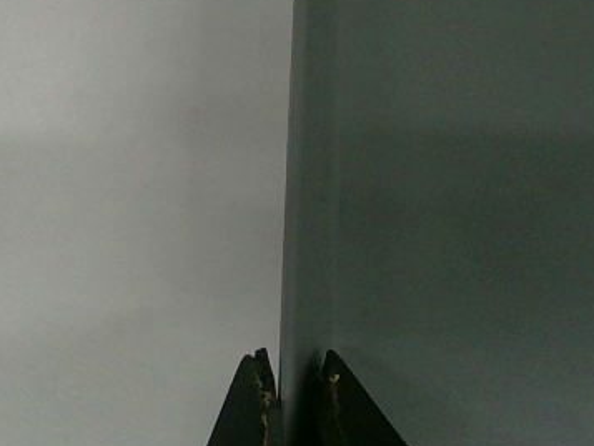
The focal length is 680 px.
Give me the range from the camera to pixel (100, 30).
Somewhere near 6.1in.
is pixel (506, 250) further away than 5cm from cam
yep
